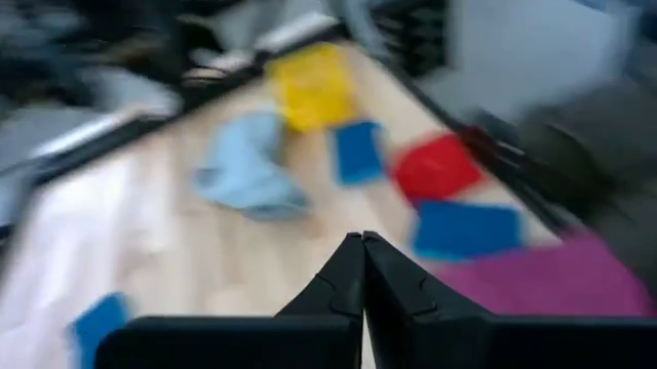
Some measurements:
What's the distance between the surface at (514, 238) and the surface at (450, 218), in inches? 2.4 in
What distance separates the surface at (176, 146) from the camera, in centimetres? 62.5 cm
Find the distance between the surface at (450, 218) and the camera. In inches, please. 13.6 in
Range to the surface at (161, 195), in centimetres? 54.3 cm
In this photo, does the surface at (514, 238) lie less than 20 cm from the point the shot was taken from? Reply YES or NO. NO
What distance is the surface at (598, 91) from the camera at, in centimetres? 59.2 cm
